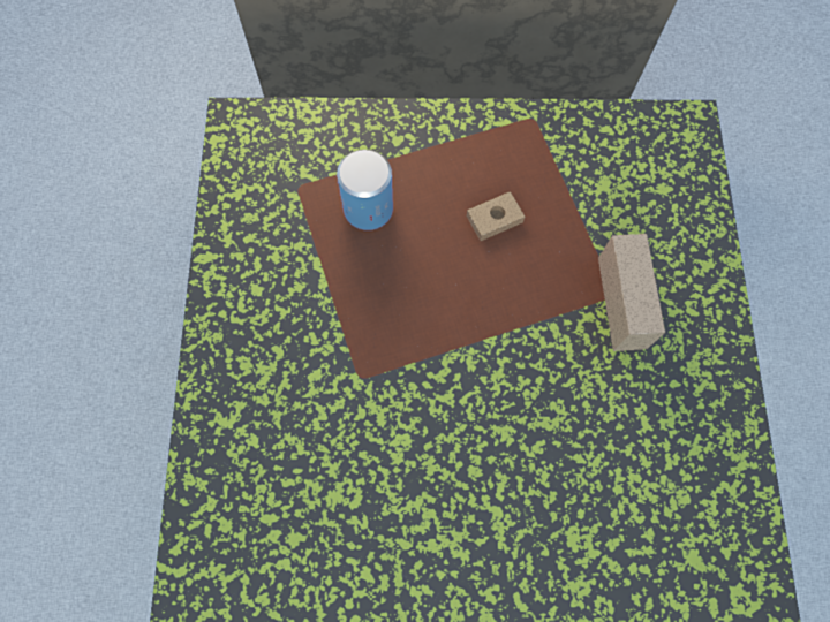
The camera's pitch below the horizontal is 71°.
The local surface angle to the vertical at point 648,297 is 90°.
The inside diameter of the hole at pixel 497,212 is 2.3 cm.
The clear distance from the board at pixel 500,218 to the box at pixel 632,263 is 12.2 cm.
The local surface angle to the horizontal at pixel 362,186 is 0°.
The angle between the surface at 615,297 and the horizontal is 90°.
